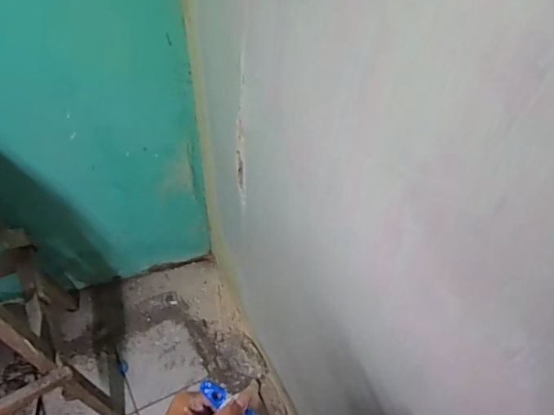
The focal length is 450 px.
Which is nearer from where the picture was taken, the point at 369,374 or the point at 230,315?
the point at 369,374

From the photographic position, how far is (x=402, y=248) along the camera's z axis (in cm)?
57.2

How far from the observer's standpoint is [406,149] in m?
0.512

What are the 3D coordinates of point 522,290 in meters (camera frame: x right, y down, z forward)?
(0.228, 0.078, 0.405)

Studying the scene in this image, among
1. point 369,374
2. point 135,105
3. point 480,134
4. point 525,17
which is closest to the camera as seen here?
point 525,17

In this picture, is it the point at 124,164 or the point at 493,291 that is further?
the point at 124,164

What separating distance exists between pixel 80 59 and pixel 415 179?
0.975 meters

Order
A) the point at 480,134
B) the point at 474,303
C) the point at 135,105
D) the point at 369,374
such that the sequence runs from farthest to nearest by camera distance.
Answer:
the point at 135,105 > the point at 369,374 > the point at 474,303 > the point at 480,134

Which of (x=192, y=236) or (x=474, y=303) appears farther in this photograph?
(x=192, y=236)

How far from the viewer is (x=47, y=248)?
1.586m

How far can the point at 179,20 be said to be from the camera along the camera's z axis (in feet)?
3.889

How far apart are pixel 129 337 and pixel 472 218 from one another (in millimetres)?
1560

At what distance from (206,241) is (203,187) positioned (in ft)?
1.054

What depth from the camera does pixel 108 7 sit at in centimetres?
111.7

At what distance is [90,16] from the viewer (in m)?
1.119

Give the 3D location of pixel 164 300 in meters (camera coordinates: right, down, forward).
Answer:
(-0.448, 0.378, 1.830)

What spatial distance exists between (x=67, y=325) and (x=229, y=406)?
4.688ft

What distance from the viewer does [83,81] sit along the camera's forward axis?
47.37 inches

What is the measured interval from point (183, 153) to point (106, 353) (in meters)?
0.805

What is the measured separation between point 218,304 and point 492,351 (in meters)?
1.452

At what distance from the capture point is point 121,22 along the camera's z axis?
1.145 meters

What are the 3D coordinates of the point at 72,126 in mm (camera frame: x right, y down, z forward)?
(-555, -216, 1286)

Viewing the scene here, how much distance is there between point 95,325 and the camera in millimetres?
1733
